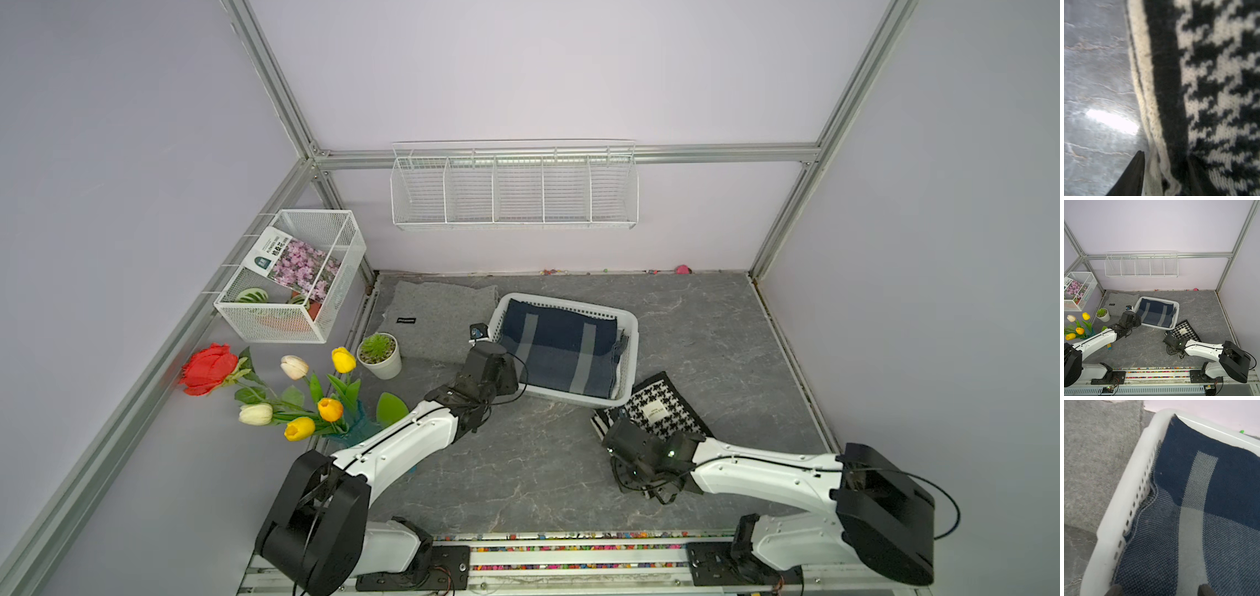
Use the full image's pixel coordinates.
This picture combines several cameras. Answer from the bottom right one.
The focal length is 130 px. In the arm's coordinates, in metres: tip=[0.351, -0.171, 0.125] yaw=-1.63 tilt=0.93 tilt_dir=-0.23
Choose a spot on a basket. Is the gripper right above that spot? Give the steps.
Basket: pixel (1110, 532)
Where the gripper would land: (1152, 590)
Gap right in the image ~ -0.038 m
Gap up in the image ~ 0.041 m
Image right, in the arm's axes = (cos(yaw), sin(yaw)) = (cos(-1.63), sin(-1.63)) = (-0.059, -0.998)
Image up, in the arm's axes = (-sin(yaw), cos(yaw)) = (0.998, -0.059)
Move = gap right * image right + gap up * image up = -0.038 * (-0.059, -0.998) + 0.041 * (0.998, -0.059) = (0.043, 0.036) m
New position = tip + move = (0.351, -0.171) + (0.043, 0.036) = (0.394, -0.135) m
Length of the move = sqrt(0.043**2 + 0.036**2) = 0.056 m
Lined up (within 0.02 m)? 0.056 >= 0.02, so no
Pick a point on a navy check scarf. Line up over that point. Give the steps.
Navy check scarf: pixel (1233, 555)
Where the gripper would land: (1152, 590)
Gap right in the image ~ 0.099 m
Gap up in the image ~ 0.032 m
Image right, in the arm's axes = (cos(yaw), sin(yaw)) = (cos(-1.63), sin(-1.63)) = (-0.059, -0.998)
Image up, in the arm's axes = (-sin(yaw), cos(yaw)) = (0.998, -0.059)
Move = gap right * image right + gap up * image up = 0.099 * (-0.059, -0.998) + 0.032 * (0.998, -0.059) = (0.026, -0.101) m
New position = tip + move = (0.351, -0.171) + (0.026, -0.101) = (0.377, -0.272) m
Length of the move = sqrt(0.026**2 + (-0.101)**2) = 0.104 m
Already lined up (within 0.02 m)? 0.104 >= 0.02, so no
